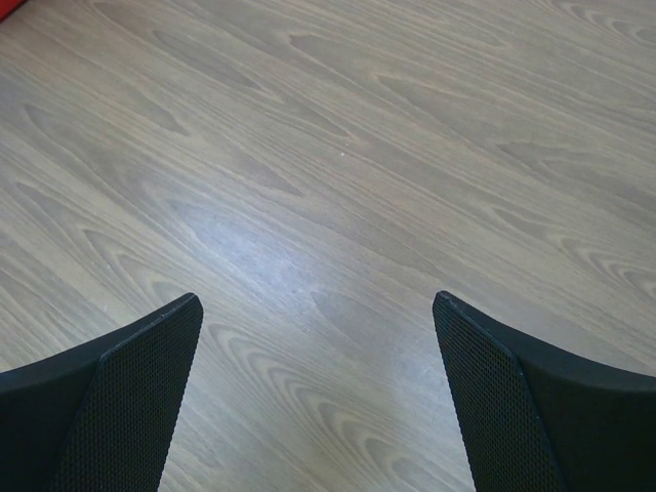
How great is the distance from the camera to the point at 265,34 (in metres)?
0.43

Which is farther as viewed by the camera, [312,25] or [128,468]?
[312,25]

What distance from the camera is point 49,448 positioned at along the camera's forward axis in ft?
0.23

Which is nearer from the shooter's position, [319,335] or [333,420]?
[333,420]

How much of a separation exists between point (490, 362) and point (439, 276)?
231 mm

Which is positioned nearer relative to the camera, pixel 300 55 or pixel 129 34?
pixel 300 55

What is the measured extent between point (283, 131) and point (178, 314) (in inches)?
11.25

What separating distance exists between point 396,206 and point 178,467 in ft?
0.87

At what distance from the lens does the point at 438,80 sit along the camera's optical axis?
1.267 ft

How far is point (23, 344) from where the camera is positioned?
33.5 centimetres

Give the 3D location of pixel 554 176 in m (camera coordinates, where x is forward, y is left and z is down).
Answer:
(0.342, -0.191, -0.061)

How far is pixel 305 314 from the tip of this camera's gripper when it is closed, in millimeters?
176

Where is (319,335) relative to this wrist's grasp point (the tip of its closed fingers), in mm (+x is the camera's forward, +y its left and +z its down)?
(166, 3, 49)

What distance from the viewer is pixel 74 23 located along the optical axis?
0.46 metres

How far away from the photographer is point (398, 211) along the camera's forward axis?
1.129 feet

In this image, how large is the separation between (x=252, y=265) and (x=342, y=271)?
0.08 meters

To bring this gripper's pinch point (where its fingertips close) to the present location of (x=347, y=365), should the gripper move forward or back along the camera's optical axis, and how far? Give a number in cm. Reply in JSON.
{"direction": "forward", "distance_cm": 15.7}

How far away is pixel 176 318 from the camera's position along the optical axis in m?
0.13

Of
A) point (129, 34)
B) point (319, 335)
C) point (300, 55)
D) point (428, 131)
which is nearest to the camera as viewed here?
point (319, 335)

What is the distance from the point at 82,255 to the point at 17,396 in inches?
13.42

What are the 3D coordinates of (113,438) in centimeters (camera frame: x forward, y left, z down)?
(9.0, 4.9, 4.3)

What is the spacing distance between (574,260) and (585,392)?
30.0cm

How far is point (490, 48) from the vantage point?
394mm

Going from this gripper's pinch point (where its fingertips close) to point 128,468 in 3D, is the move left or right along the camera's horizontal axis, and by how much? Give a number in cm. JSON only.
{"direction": "left", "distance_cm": 4.3}

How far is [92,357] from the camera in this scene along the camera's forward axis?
0.09 metres

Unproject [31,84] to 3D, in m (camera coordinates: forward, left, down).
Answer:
(0.433, 0.326, -0.178)

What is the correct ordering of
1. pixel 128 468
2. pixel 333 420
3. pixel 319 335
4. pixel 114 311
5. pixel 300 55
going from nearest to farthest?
pixel 128 468 → pixel 333 420 → pixel 319 335 → pixel 114 311 → pixel 300 55
